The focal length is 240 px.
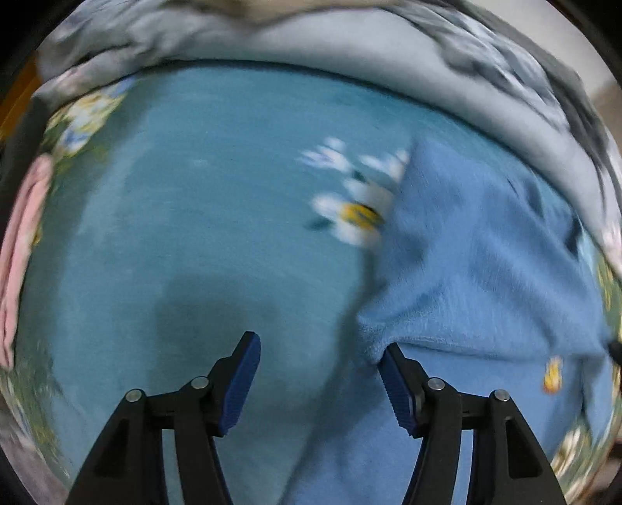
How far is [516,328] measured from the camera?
12.9cm

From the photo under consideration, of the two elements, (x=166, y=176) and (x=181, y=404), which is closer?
(x=181, y=404)

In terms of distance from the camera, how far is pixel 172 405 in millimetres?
66

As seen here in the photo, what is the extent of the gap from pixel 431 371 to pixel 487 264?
8.1cm

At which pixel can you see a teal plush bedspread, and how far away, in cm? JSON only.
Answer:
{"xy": [194, 233], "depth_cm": 14.1}

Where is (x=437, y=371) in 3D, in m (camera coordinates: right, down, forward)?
(0.078, 0.063, 0.127)

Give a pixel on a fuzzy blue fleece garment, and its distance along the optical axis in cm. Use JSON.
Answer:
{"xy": [486, 272], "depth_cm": 13.3}

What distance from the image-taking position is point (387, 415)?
4.80 inches

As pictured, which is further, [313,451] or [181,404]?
[313,451]

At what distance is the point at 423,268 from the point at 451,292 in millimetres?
27

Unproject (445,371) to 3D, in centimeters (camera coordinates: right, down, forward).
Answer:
(8.5, 6.4, 12.8)

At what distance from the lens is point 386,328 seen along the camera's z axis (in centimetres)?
11.9

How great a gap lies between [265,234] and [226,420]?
108 mm

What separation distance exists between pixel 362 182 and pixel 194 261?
0.124 m

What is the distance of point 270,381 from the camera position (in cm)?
13.2

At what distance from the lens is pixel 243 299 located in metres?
0.139

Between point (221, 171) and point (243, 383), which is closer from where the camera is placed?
point (243, 383)

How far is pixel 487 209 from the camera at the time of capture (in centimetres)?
13.4

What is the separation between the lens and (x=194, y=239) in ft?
0.463
